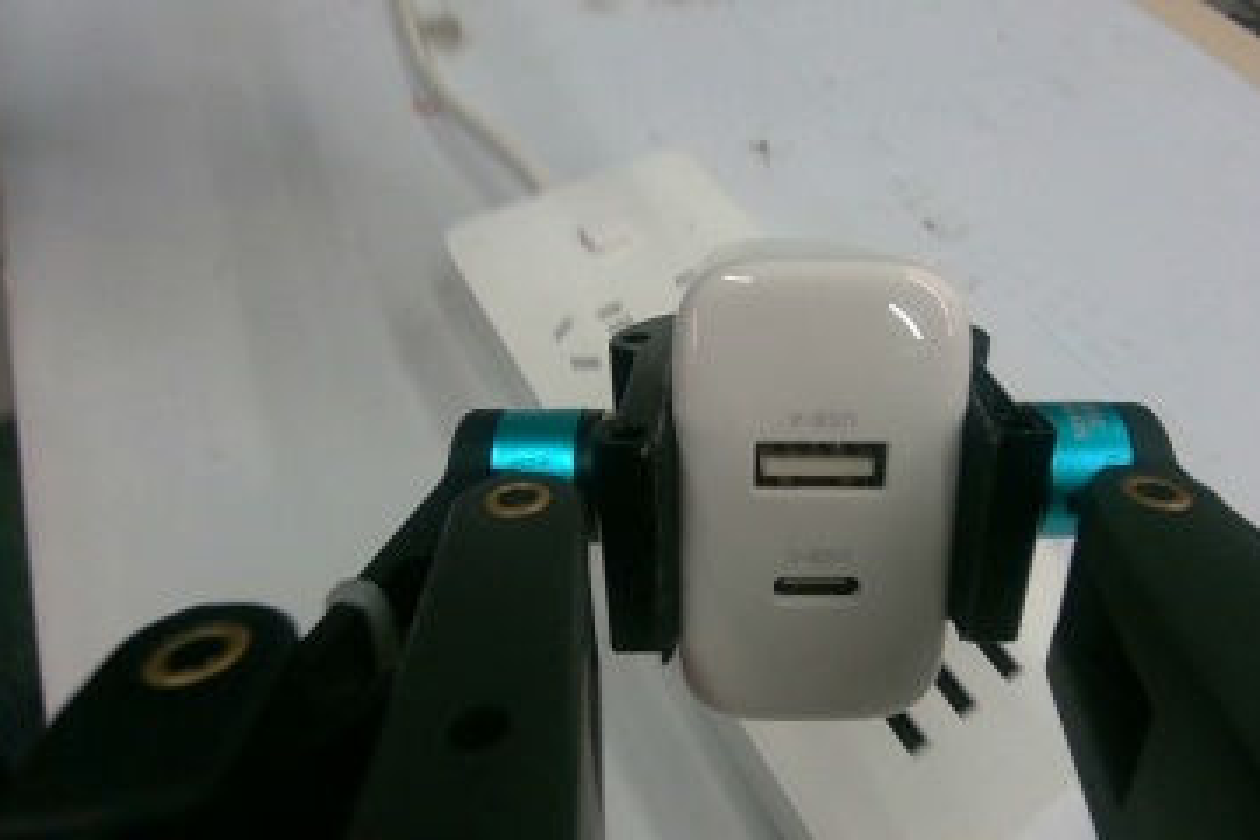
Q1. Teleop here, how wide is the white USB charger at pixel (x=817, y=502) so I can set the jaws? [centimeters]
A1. ~3.3 centimeters

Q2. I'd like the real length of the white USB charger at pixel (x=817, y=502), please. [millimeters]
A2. ~58 millimeters

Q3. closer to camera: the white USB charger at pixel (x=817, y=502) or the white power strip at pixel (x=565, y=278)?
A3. The white USB charger

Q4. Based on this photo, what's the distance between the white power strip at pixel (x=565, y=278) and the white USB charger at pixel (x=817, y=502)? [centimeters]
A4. ~15.3 centimeters

